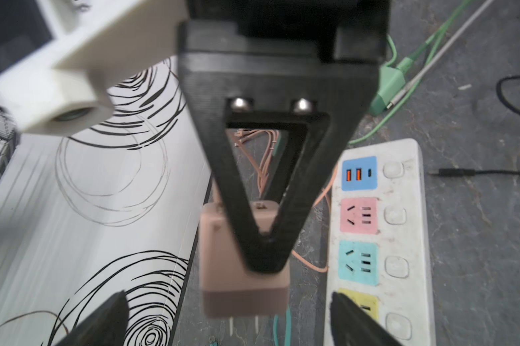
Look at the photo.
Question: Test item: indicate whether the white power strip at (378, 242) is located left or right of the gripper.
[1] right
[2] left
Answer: 1

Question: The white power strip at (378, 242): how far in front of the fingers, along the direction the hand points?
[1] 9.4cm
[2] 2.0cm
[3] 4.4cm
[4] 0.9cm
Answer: 1

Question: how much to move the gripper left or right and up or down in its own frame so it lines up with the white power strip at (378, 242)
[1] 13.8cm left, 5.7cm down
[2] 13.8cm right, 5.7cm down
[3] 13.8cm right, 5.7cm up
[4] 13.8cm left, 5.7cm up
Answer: 2

